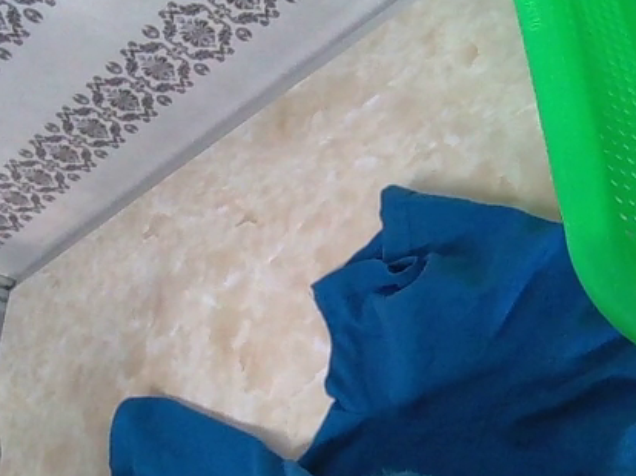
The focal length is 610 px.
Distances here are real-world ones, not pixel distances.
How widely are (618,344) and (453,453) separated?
0.323 feet

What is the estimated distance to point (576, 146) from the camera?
222 mm

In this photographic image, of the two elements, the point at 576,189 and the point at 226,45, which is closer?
the point at 576,189

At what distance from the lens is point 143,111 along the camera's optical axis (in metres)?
0.642

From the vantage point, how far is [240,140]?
1.915 feet

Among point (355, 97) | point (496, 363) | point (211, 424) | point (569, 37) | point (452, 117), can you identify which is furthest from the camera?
point (355, 97)

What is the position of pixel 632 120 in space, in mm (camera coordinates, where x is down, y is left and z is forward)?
(-52, -140, 265)

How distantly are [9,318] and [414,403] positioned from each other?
69.8 centimetres

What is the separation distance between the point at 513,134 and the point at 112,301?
1.495 feet

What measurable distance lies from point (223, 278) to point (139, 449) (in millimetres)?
154

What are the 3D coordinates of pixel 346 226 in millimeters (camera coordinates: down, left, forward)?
(-8, -21, 437)

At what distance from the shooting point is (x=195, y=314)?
530mm

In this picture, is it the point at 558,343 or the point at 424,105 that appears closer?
the point at 558,343

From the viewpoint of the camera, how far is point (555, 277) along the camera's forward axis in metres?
0.293

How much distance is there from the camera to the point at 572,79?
0.778 ft

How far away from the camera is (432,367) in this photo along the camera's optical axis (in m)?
0.322

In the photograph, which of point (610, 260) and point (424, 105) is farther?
point (424, 105)

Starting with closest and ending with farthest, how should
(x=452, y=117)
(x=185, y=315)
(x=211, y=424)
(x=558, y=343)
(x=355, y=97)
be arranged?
(x=558, y=343) < (x=452, y=117) < (x=211, y=424) < (x=355, y=97) < (x=185, y=315)

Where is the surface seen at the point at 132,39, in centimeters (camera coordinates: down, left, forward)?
(-17.7, 16.5, 56.8)

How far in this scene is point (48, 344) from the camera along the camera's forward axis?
72.1 centimetres

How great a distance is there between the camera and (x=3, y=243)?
2.780ft

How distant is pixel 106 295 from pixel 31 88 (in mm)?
217

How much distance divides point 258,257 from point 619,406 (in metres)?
0.311
